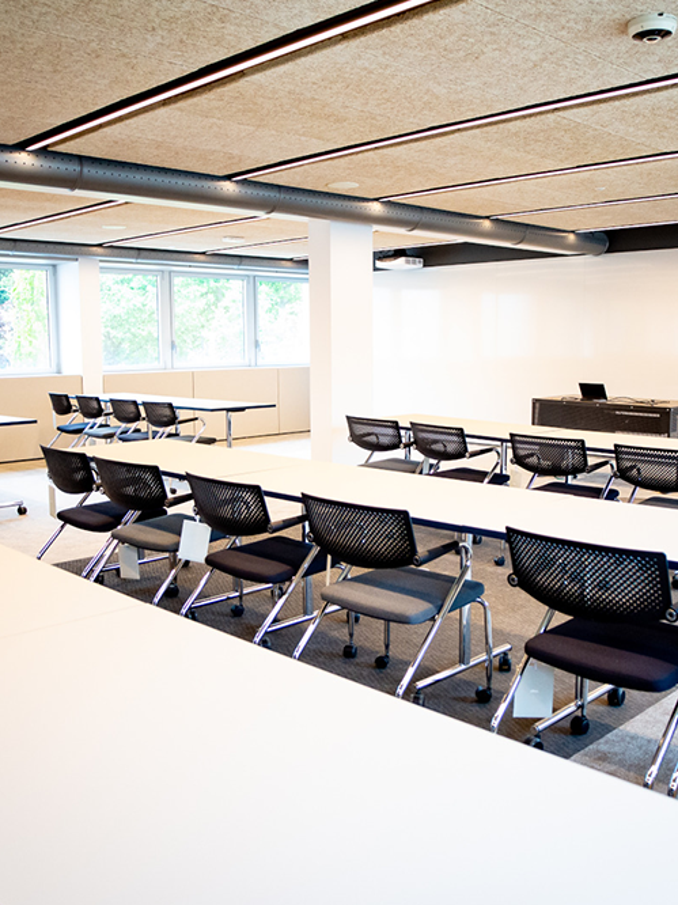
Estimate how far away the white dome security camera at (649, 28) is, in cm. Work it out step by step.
Edge pixels: (627, 30), (677, 25)
Real span ≈ 18.1 cm
Apparent span = √((677 - 627)² + (30 - 25)²) = 50 px
Focal length ≈ 840 px
Distance = focal length · real span / apparent span = 840 · 18.1 / 50 = 304.1 cm
